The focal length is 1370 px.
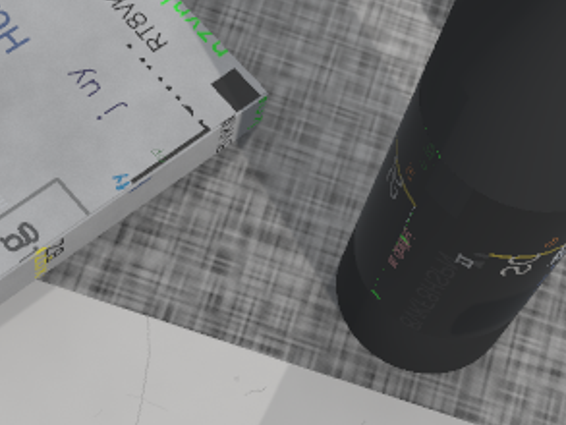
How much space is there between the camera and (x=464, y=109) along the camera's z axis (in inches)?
16.51

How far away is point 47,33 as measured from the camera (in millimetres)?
592

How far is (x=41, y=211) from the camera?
554 mm

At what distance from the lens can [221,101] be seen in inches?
23.23

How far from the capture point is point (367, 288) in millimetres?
542

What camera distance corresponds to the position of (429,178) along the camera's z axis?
1.501ft

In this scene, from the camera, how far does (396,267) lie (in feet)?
1.68

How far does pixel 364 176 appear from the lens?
2.008 ft
